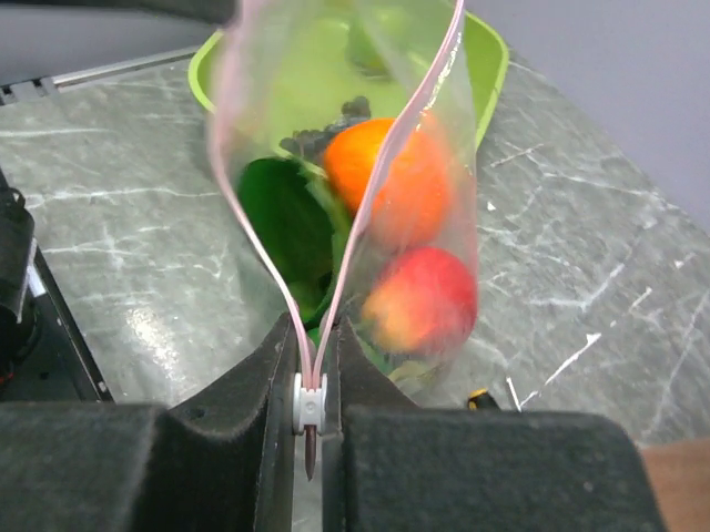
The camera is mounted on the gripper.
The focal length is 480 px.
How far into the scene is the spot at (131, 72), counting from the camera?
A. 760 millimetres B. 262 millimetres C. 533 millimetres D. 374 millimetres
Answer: C.
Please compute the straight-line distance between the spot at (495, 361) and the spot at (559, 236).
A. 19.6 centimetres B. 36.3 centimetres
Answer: A.
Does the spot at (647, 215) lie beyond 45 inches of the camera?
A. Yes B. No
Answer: B.
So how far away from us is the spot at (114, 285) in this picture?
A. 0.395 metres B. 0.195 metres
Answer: A.
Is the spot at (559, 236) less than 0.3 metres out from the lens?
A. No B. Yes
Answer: A.
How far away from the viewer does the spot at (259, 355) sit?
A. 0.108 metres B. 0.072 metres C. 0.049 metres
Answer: A.
